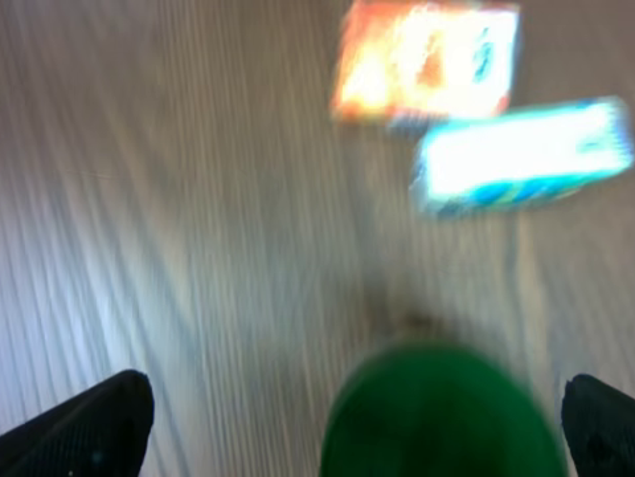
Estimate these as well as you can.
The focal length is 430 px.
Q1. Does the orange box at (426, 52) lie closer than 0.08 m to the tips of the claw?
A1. no

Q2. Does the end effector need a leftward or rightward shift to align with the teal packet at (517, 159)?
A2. right

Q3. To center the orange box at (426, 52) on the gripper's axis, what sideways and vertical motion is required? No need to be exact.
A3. 0.03 m right, then 0.07 m up

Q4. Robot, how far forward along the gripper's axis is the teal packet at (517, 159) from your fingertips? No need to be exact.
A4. 0.08 m

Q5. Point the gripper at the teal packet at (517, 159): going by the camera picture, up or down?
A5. up

